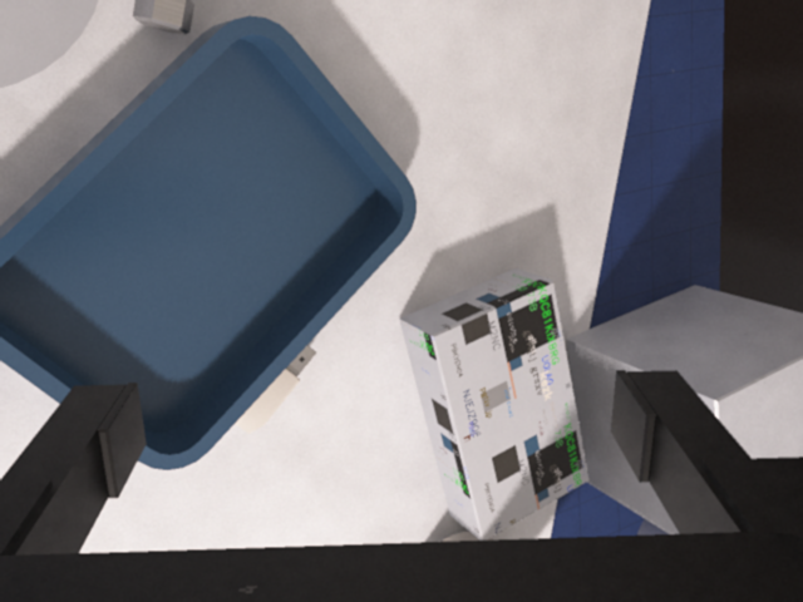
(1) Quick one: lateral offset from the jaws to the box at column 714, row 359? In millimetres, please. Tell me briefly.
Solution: 138 millimeters to the right or so.
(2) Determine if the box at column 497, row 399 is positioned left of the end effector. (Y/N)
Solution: N
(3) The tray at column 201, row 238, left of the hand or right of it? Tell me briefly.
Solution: That's left.
